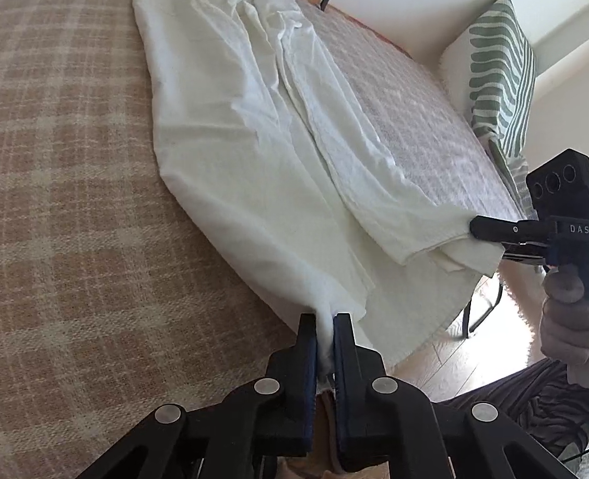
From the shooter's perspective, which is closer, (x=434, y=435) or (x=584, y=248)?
(x=434, y=435)

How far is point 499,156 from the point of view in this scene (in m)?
0.738

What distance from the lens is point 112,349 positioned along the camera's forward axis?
0.383 ft

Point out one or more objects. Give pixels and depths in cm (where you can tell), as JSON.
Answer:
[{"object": "long white garment", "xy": [268, 137], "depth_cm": 20.6}, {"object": "checked bed cover", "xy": [34, 184]}, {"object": "green striped pillow", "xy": [500, 81], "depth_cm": 70.9}]

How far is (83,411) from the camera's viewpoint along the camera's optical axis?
9.7 centimetres

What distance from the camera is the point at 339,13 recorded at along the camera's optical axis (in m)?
0.551

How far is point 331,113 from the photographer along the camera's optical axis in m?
0.288

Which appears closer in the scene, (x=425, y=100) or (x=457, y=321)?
(x=425, y=100)

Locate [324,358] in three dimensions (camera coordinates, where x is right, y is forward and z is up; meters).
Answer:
(0.010, 0.113, -0.044)

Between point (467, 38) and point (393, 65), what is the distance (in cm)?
41.1

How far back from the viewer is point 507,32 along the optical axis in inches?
25.86

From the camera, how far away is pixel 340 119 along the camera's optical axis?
0.949 feet

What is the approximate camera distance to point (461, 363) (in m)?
0.901

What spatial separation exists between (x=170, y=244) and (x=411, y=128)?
1.274ft

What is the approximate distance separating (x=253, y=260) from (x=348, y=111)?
0.218 m

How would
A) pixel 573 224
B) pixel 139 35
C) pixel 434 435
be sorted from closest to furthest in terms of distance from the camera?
pixel 434 435
pixel 573 224
pixel 139 35

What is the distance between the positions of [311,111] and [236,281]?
0.175 meters

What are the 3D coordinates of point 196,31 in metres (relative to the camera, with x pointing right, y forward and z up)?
(-0.090, 0.227, 0.180)
